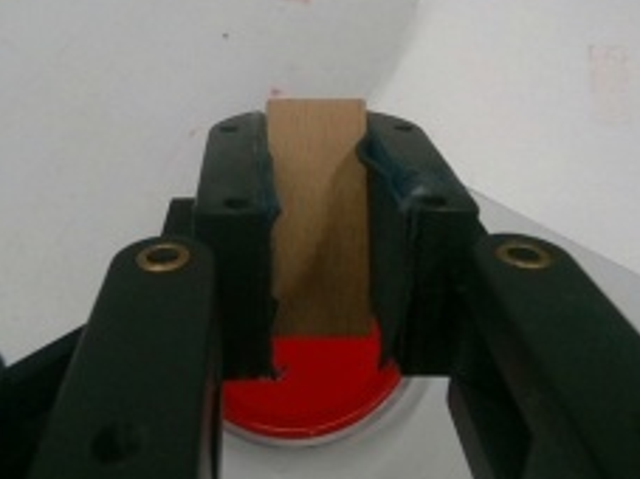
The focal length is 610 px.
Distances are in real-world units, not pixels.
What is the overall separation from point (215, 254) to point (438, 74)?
0.543 ft

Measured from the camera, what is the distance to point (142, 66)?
0.741ft

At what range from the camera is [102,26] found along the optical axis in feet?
0.76

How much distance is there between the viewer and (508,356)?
69 millimetres

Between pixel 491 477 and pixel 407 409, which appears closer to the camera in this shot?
pixel 491 477

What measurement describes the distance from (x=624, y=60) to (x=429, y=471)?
15.8 cm

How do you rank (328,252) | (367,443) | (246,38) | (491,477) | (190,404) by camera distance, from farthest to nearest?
(246,38) > (367,443) > (328,252) > (491,477) > (190,404)

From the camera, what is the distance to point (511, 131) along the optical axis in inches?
8.46

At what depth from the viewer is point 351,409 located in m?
0.17

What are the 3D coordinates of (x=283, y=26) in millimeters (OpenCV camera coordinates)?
(-14, -82, 230)

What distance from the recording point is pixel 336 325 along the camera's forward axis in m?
0.10

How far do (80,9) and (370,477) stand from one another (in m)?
0.20

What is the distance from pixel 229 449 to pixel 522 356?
137mm

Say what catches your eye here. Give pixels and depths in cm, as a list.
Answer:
- small upright wooden block (320,212): 10.0 cm

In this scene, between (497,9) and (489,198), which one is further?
(497,9)

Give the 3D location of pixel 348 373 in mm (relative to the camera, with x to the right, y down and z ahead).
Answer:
(8, 38, 177)

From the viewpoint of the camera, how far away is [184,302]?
2.69 inches

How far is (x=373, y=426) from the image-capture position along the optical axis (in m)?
0.19
